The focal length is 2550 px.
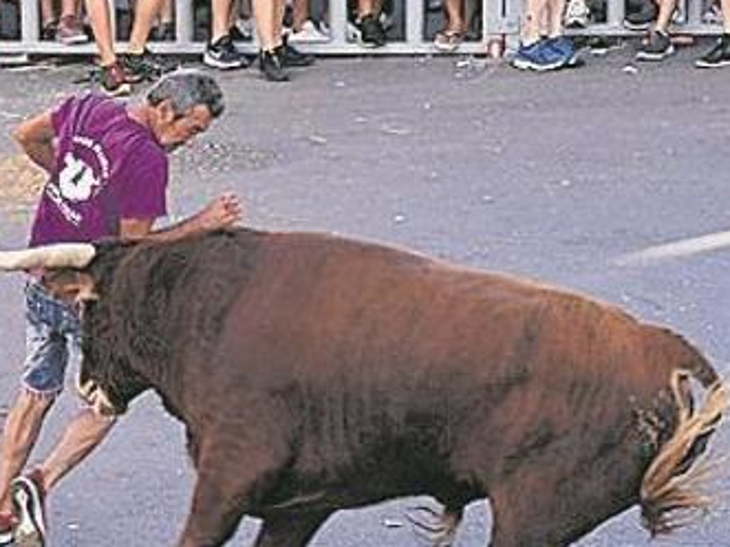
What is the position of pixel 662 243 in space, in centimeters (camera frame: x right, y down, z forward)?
(110, -11, 936)

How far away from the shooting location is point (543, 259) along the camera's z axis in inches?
361

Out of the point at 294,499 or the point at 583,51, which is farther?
the point at 583,51

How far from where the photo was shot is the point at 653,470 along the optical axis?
506 cm

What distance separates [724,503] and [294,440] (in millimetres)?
1821

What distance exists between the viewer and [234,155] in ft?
36.5

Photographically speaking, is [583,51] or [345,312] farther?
[583,51]

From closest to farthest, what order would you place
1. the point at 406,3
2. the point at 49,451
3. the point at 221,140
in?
1. the point at 49,451
2. the point at 221,140
3. the point at 406,3

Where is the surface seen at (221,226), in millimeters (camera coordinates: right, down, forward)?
(-307, -102, 5478)

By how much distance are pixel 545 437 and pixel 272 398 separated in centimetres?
57

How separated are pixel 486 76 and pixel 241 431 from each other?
310 inches

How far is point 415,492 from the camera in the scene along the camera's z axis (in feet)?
17.5

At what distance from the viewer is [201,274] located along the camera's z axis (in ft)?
17.5

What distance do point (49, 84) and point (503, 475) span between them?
8.20m

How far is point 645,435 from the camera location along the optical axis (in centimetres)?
505

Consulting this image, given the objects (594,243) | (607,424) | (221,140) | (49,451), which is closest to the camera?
(607,424)

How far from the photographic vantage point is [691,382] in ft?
16.7

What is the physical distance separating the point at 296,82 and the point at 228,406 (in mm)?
7749

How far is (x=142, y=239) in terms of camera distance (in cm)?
547

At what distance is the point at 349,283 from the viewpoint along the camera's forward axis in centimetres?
524

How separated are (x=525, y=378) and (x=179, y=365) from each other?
741 mm

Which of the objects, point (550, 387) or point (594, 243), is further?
point (594, 243)

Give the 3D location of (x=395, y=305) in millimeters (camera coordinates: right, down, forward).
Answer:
(63, 65, 5190)
